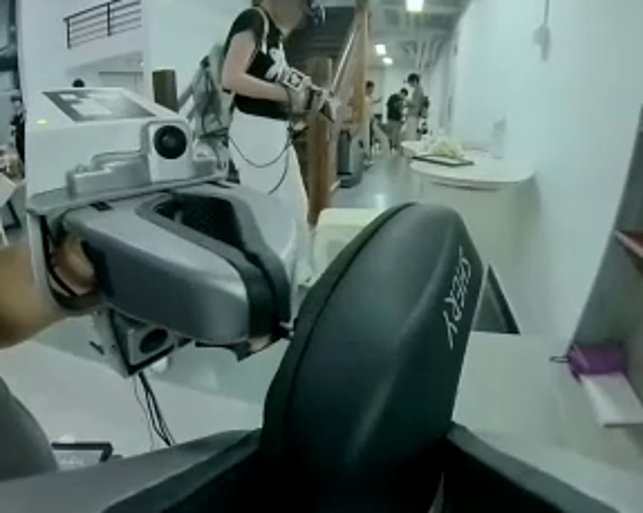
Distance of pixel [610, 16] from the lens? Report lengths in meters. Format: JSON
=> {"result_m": 0.663}
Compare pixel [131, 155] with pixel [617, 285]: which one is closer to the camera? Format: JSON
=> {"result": "pixel [131, 155]"}
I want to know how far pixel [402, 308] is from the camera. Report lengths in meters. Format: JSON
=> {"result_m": 0.093}
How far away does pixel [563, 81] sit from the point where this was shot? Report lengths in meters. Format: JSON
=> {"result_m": 1.018}
